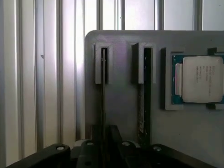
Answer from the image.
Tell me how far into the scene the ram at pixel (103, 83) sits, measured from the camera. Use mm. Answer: About 153 millimeters from the camera.
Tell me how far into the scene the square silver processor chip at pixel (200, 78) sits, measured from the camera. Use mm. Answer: About 161 millimeters from the camera.
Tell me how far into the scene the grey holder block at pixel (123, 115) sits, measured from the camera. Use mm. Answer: About 174 millimeters from the camera.
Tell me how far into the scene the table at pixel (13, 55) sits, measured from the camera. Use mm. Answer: About 179 millimeters from the camera.
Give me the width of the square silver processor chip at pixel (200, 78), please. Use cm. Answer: roughly 3.8 centimeters
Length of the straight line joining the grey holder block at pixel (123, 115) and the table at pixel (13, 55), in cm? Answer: That's roughly 12.4 centimeters.
